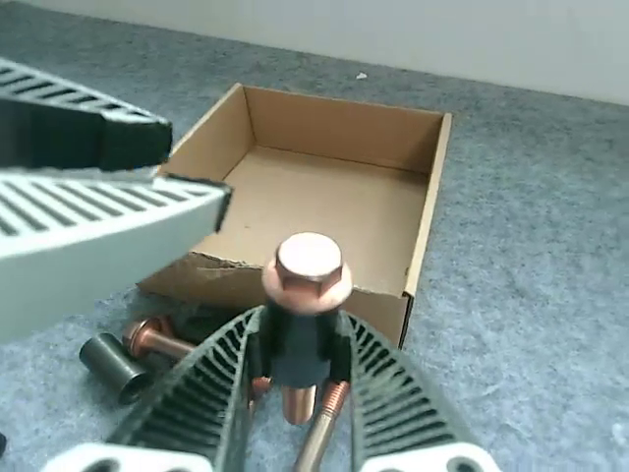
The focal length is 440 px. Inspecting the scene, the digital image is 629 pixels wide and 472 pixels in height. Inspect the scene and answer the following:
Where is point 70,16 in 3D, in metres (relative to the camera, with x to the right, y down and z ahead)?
(-0.333, -0.287, 0.576)

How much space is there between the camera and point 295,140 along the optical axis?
33.8cm

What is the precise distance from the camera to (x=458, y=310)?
0.24 metres

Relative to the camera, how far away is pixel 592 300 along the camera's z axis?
24.7cm

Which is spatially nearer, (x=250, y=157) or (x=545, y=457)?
(x=545, y=457)

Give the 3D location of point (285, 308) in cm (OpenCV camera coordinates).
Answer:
(-0.9, 1.6, 9.7)

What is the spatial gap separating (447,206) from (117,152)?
239mm

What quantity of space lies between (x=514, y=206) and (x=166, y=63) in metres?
0.38

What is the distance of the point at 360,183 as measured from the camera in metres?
0.32

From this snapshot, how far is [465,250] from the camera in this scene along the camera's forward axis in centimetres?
27.5

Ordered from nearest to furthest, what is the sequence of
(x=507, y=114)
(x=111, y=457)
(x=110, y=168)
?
(x=111, y=457) → (x=110, y=168) → (x=507, y=114)

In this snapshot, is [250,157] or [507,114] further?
[507,114]

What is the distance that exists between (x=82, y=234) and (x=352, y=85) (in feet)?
1.27

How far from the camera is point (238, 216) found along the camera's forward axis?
297 mm

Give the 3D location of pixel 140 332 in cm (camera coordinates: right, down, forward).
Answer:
(-9.0, 4.6, 21.4)

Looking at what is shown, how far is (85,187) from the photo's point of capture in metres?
0.08

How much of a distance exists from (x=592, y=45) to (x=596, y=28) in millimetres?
15

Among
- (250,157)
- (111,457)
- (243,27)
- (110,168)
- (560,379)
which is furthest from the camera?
(243,27)

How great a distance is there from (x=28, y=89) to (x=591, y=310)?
264 millimetres

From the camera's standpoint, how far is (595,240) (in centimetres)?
27.8

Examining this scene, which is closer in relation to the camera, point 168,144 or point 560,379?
point 168,144

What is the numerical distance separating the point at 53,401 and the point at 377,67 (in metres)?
0.39

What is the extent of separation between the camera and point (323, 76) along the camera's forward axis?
0.44m
